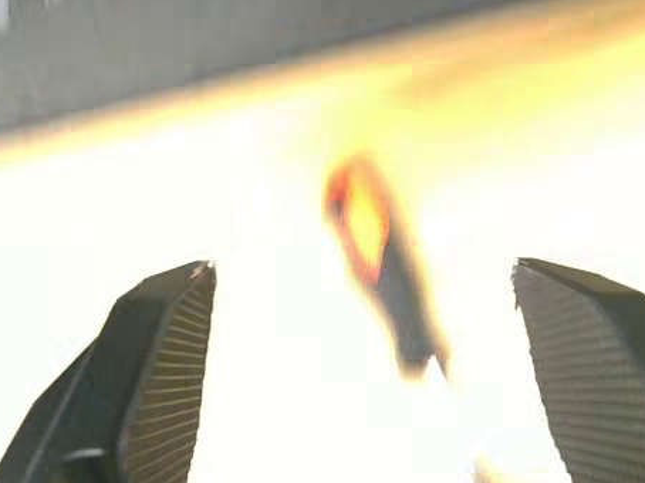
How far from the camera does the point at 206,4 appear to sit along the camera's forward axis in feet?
0.765

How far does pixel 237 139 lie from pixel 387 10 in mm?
89

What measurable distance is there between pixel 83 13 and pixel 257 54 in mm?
77

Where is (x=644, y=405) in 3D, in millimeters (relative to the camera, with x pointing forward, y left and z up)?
(67, -38, -20)

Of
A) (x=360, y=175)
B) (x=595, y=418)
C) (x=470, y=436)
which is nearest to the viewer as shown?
(x=595, y=418)

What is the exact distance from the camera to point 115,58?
10.15 inches

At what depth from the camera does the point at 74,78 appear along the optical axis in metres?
0.268

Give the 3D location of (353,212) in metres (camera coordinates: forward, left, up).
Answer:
(0.214, -0.012, 0.011)

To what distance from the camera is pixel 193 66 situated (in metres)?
0.265

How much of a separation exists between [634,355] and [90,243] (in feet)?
0.793

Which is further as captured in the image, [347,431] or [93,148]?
[93,148]

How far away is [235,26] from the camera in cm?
24.5

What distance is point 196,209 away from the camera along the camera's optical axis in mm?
252

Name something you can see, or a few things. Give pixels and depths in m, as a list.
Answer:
- screwdriver (384, 257): 0.208 m

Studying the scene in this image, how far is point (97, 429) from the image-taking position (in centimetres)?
6.2

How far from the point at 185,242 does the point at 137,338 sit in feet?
0.580

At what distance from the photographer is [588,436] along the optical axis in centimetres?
7.9

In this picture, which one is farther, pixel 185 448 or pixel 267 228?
pixel 267 228
